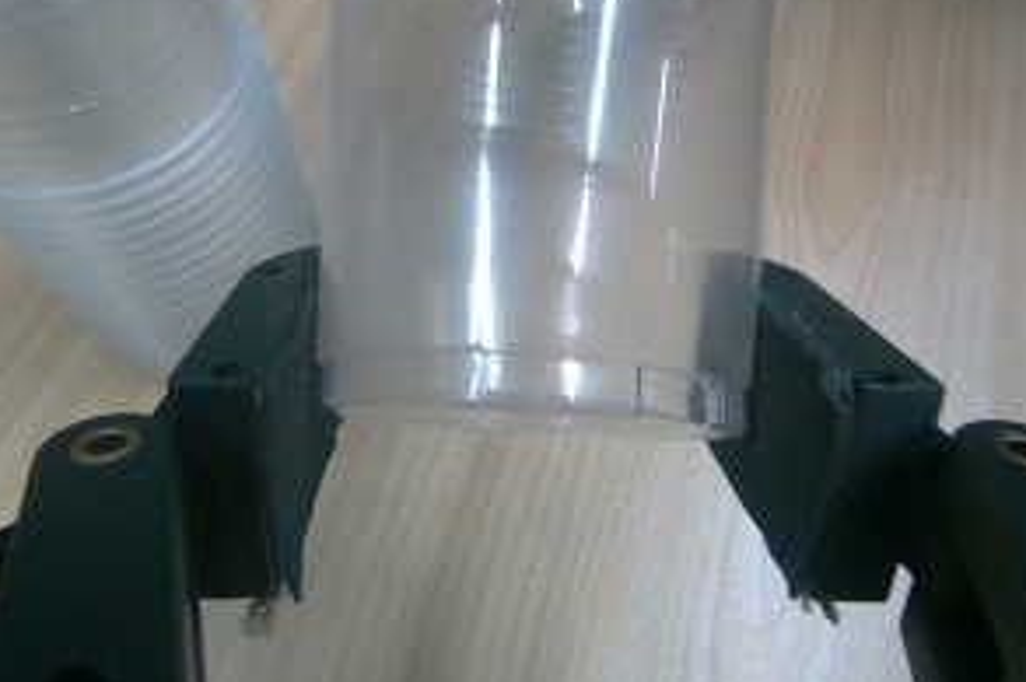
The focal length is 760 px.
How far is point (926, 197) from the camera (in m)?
0.235
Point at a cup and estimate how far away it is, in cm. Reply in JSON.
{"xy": [555, 26], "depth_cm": 7.6}
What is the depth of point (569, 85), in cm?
7.7
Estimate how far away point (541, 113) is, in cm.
7.7
